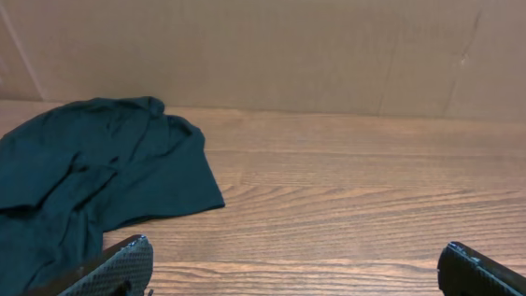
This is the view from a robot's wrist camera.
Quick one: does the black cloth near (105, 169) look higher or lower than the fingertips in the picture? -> Higher.
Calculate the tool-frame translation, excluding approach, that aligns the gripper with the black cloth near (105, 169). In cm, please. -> Left 24.0 centimeters / down 12.0 centimeters.
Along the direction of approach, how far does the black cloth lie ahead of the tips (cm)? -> ~25.2 centimeters.
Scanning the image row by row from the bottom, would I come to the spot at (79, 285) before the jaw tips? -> Yes.
